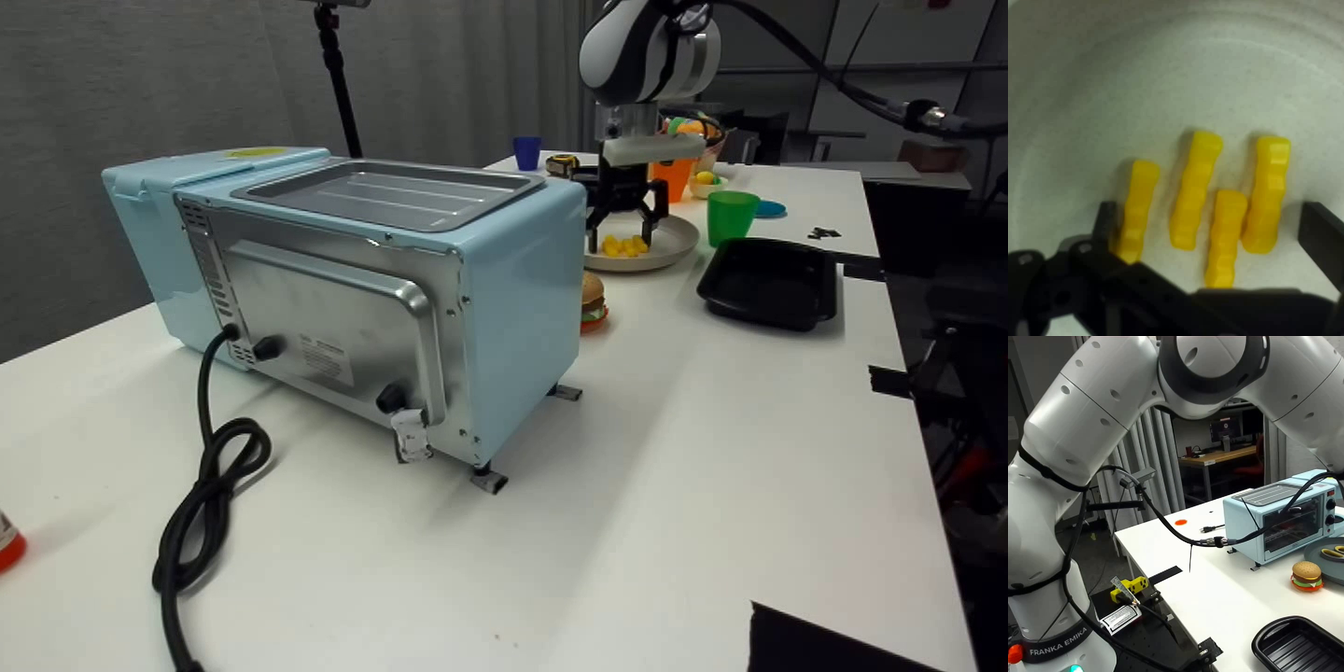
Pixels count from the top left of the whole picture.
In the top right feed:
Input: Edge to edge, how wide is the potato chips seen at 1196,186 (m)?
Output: 0.013 m.
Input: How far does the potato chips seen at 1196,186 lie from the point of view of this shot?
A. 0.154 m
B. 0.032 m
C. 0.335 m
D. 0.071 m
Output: A
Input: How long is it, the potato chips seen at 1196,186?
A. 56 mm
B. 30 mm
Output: A
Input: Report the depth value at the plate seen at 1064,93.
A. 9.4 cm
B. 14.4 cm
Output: B
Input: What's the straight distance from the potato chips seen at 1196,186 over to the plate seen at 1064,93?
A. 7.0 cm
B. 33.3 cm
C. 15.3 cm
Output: A
